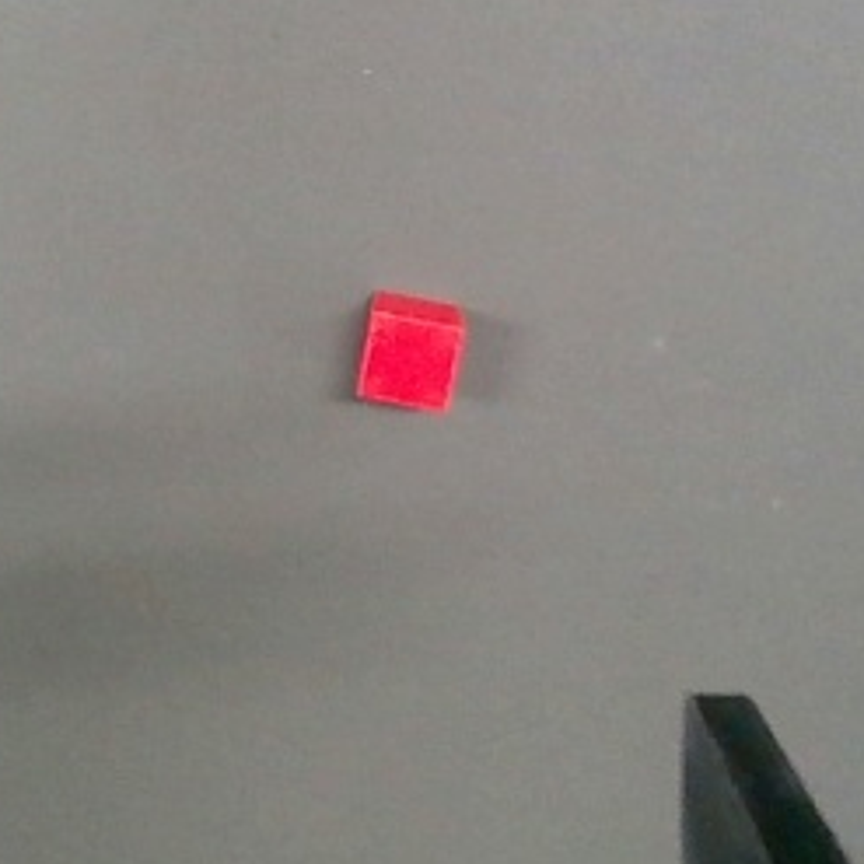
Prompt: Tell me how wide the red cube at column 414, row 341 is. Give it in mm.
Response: Approx. 38 mm.

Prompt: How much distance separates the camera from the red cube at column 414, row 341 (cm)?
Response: Approx. 52.8 cm.

